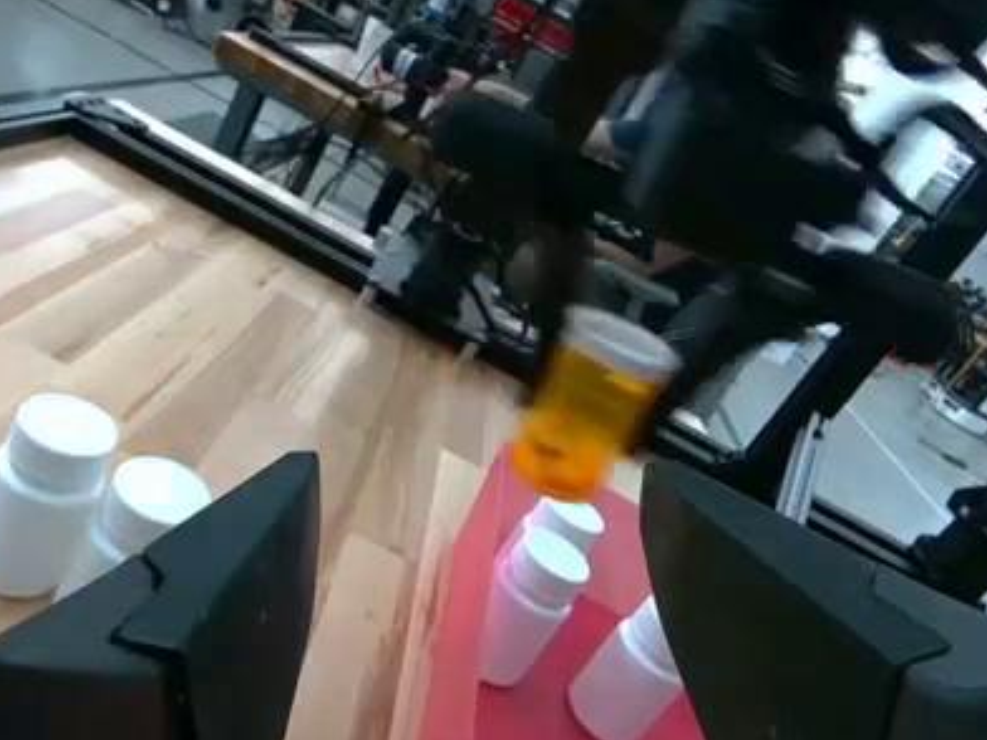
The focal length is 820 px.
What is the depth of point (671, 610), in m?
0.096
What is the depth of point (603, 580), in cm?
50.0
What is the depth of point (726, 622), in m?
0.083
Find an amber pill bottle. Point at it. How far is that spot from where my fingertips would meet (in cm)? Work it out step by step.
Where the fingertips would meet: pixel (493, 501), depth: about 11.0 cm
Amber pill bottle: pixel (585, 403), depth: about 29.7 cm
Forward = object depth - fingertip depth = 29.7 - 11.0 = 18.7 cm
Right of the fingertips: about 5.1 cm
Down from the fingertips: about -0.3 cm
Total distance = sqrt(forward^2 + right^2 + down^2) = sqrt(18.7^2 + 5.1^2 + (-0.3)^2) = 19.4 cm
